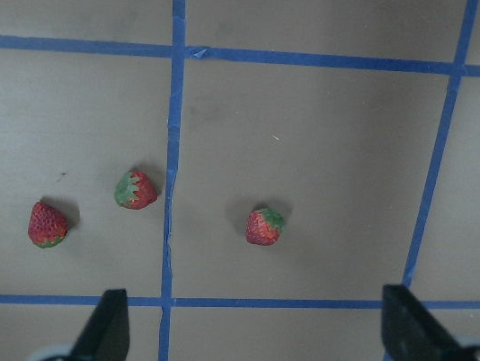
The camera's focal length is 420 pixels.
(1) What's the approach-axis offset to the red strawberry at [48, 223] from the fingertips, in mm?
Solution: 182 millimeters
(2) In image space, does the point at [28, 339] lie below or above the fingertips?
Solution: Below
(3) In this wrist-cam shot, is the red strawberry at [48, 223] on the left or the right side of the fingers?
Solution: Left
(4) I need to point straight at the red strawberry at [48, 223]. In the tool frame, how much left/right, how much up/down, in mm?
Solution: Left 156 millimeters; down 26 millimeters
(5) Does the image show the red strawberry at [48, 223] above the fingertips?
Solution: Yes
